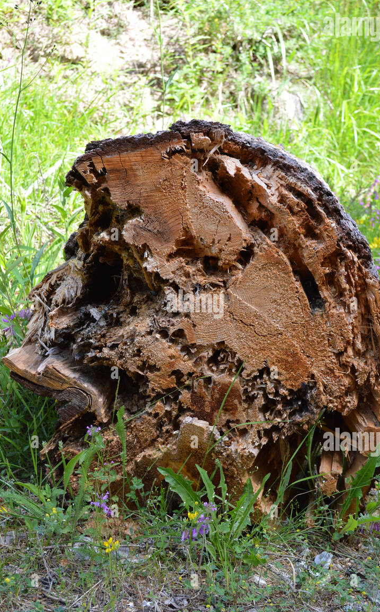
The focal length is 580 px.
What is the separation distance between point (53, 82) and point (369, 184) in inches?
118

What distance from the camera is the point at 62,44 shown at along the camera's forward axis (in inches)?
232

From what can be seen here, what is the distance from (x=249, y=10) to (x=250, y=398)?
5091 mm

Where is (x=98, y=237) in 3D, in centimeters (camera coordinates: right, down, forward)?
(-36, -27, 233)

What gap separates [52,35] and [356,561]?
5.51m

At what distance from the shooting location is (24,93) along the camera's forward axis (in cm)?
506

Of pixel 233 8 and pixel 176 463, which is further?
pixel 233 8

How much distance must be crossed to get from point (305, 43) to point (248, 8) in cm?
74

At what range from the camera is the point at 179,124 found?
2224mm

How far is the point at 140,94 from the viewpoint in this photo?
570cm

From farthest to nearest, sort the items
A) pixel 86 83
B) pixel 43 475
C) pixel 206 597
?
pixel 86 83 → pixel 43 475 → pixel 206 597

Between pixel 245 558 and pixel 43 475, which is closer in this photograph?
pixel 245 558

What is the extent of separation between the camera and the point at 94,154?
2.22 metres

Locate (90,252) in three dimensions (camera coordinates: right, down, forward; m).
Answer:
(-0.43, -0.23, 2.53)

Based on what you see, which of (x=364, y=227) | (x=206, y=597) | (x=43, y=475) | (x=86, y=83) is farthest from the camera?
(x=86, y=83)

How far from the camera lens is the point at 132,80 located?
5.92 m

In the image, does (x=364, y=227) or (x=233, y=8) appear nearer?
(x=364, y=227)

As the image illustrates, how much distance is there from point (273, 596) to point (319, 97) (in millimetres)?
5291

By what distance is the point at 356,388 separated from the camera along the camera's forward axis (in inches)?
94.1

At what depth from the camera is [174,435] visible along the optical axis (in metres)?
2.31

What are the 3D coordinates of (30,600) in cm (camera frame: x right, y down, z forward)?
(-55, 101, 198)

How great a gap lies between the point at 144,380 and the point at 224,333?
1.26 feet

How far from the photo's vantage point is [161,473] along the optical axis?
7.68ft
